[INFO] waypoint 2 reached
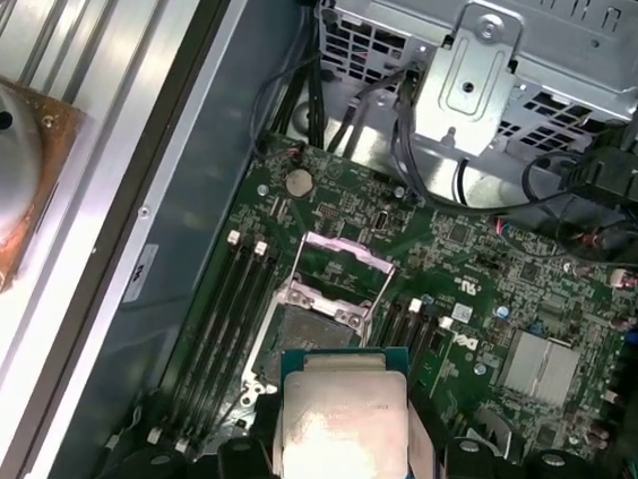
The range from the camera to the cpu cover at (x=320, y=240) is 28.1 centimeters.
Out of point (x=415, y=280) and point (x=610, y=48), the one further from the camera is point (x=415, y=280).
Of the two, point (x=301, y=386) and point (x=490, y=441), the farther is point (x=490, y=441).
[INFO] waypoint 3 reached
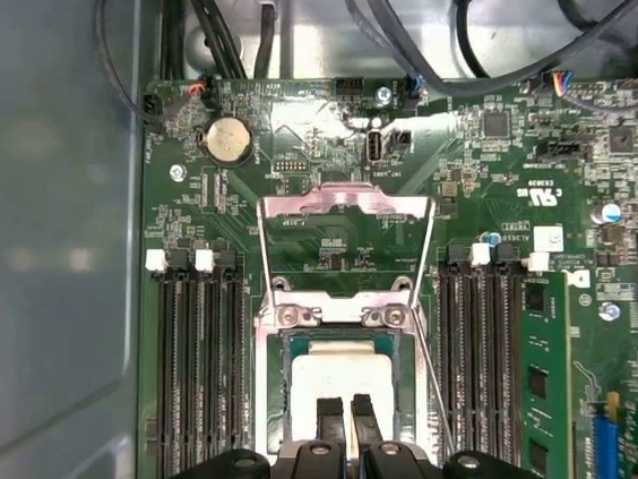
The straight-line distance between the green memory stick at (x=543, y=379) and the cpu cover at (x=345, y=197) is 11.0 centimeters.
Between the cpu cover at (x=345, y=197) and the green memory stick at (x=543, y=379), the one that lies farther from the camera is the green memory stick.
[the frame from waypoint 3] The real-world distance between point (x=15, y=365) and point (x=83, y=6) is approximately 12.3 centimeters.
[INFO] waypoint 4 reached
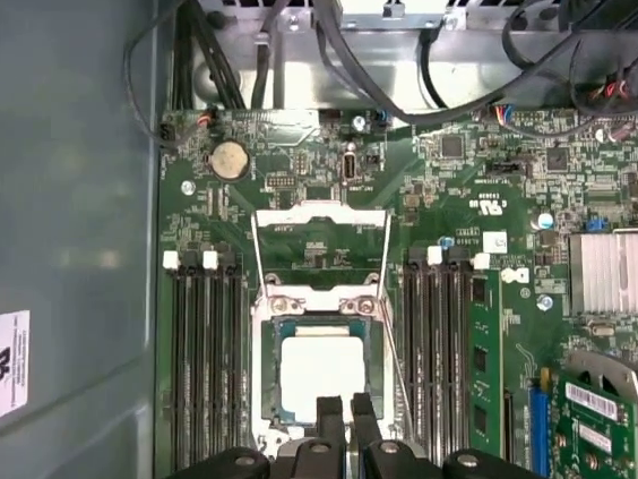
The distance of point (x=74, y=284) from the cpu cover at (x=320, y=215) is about 12.2 centimeters.
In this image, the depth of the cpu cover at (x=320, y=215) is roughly 24.2 centimeters.
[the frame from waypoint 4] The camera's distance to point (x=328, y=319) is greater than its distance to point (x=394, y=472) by 14.2 centimeters.
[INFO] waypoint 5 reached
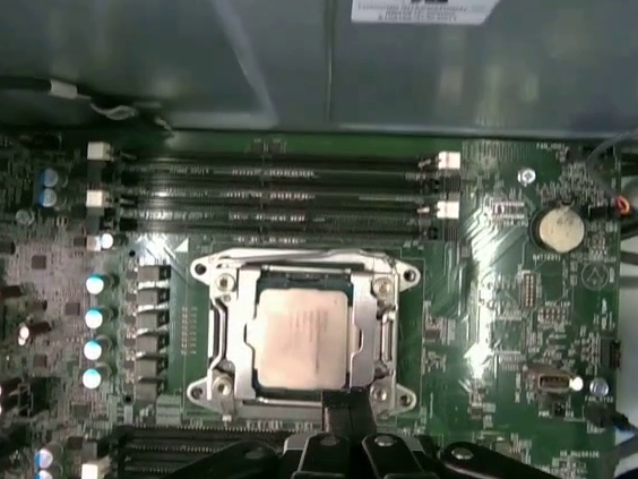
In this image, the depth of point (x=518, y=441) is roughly 20.3 centimeters.
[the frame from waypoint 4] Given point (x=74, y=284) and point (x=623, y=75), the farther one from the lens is point (x=623, y=75).
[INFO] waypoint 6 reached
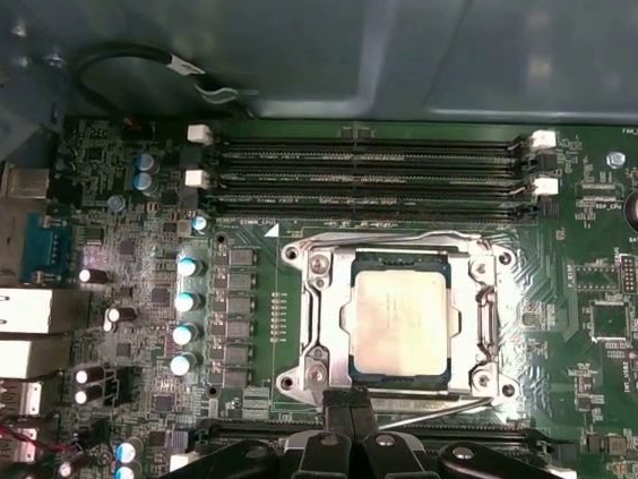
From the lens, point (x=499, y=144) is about 20.0 centimeters away.
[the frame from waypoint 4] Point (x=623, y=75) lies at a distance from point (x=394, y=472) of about 24.7 centimeters.
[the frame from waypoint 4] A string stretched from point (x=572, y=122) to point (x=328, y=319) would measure 17.4 centimeters.
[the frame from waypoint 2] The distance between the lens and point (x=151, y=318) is 26.0 centimeters.
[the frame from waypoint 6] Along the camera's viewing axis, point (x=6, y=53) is 14.0 centimeters out.
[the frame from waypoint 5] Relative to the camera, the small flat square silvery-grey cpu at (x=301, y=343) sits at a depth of 19.5 centimeters.
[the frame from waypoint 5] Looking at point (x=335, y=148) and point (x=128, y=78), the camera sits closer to point (x=128, y=78).
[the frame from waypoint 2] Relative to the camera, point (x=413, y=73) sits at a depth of 27.5 centimeters.
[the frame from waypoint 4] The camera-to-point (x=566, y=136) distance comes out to 24.7 centimeters.
